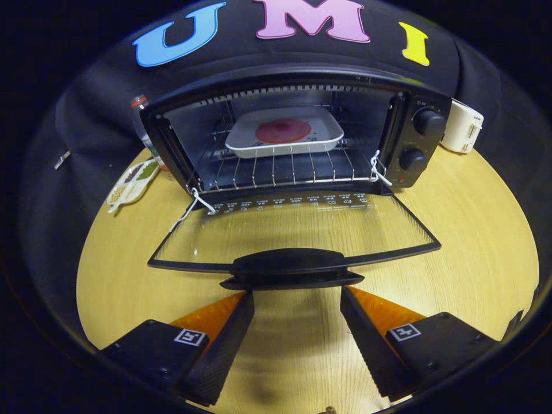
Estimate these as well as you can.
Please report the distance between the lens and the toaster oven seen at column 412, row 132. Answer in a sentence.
The z-distance from the camera to the toaster oven seen at column 412, row 132 is 15 centimetres.
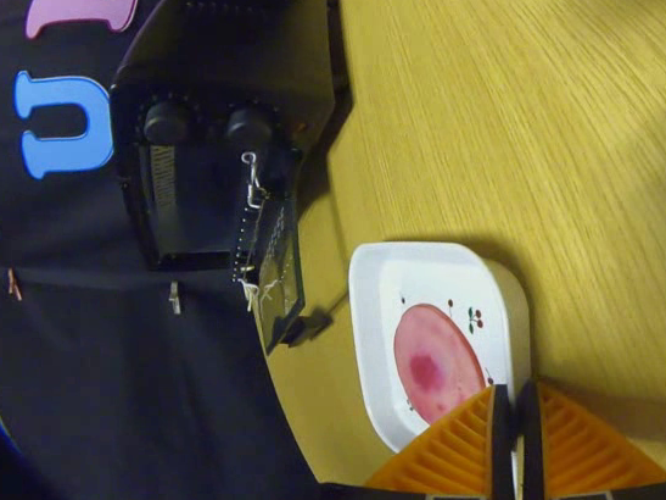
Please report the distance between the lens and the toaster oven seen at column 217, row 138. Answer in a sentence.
The z-distance from the camera to the toaster oven seen at column 217, row 138 is 30 centimetres.
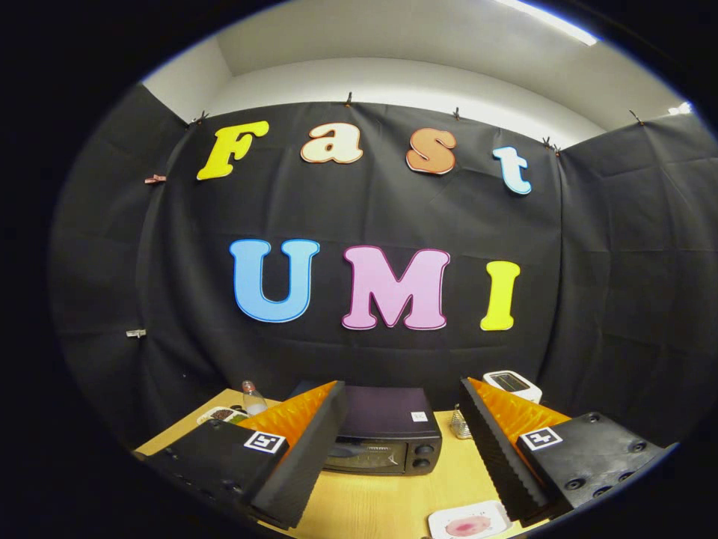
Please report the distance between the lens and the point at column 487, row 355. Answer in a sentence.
The z-distance from the camera to the point at column 487, row 355 is 78 centimetres.
